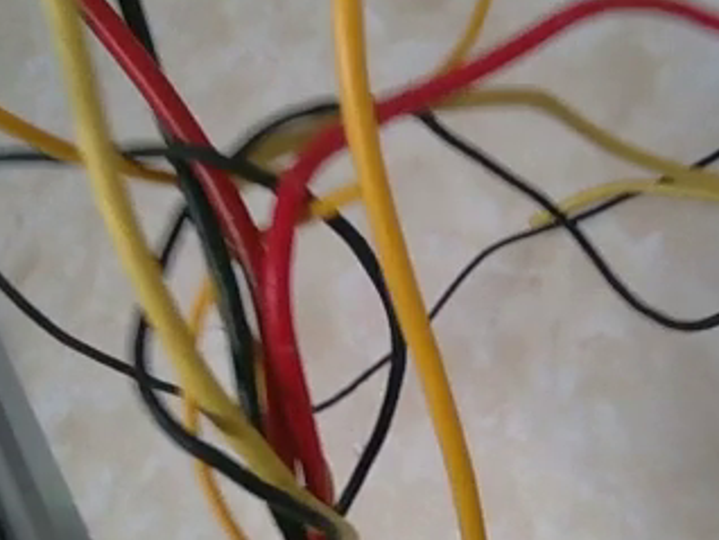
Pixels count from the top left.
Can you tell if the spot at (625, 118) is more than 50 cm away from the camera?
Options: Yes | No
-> No
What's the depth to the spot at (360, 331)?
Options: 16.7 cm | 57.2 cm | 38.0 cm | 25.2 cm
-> 25.2 cm
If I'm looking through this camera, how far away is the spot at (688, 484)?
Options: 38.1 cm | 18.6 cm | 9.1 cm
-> 18.6 cm
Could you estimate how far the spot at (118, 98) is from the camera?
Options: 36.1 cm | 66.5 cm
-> 36.1 cm
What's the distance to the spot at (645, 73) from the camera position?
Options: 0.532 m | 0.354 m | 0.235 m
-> 0.235 m
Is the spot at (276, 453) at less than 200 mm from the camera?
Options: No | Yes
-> Yes
